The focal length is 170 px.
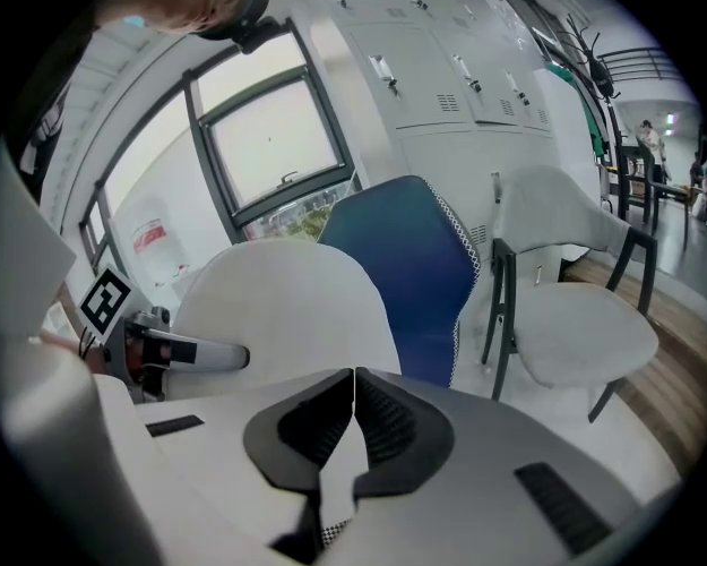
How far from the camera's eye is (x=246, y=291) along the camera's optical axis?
0.536ft

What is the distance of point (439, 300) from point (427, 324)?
83 mm

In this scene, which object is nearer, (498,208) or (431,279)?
(431,279)

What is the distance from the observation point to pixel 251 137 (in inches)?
34.02

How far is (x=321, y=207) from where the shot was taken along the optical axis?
118.8cm

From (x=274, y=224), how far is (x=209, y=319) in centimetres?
123.2

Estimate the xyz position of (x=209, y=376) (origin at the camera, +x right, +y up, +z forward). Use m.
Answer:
(-0.143, -0.093, 0.127)

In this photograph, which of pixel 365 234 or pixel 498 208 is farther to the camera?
pixel 498 208

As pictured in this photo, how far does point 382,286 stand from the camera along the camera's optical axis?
1.421 ft

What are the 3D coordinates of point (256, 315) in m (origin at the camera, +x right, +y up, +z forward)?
(-0.098, -0.033, 0.158)

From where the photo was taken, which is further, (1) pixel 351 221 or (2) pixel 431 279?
(1) pixel 351 221

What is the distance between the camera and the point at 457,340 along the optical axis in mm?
380

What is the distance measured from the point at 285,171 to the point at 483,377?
165.6 cm

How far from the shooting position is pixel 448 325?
37.8 centimetres

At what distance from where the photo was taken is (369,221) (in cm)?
41.4

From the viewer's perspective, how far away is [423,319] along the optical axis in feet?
1.328

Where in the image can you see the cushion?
(283, 309)

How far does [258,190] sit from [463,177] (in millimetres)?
1235
